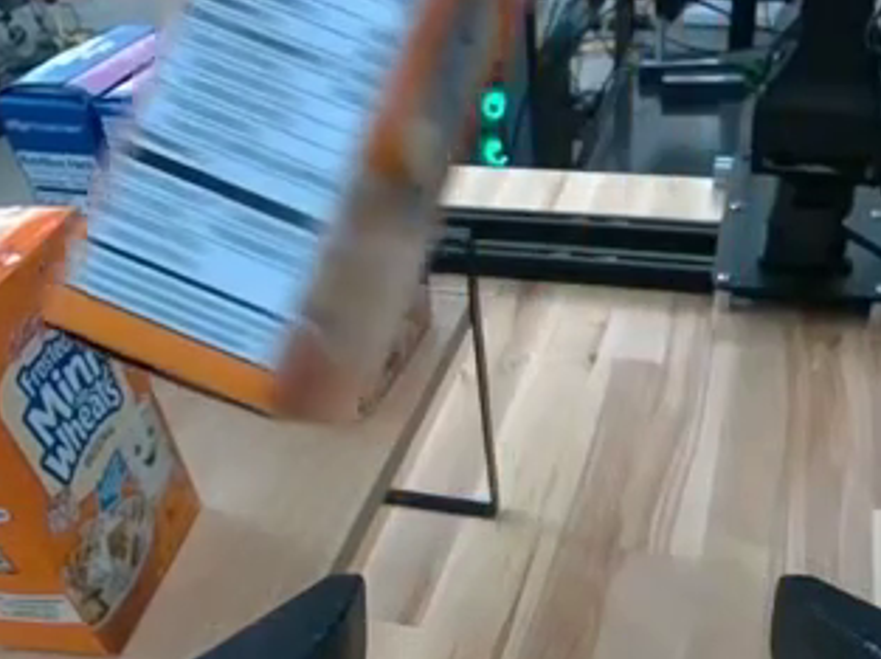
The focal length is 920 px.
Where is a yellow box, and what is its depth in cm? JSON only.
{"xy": [246, 280], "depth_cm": 15.2}
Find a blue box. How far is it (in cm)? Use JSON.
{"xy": [52, 116], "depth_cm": 32.5}
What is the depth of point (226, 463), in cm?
35.4
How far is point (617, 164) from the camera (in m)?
2.468
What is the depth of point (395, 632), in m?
0.472
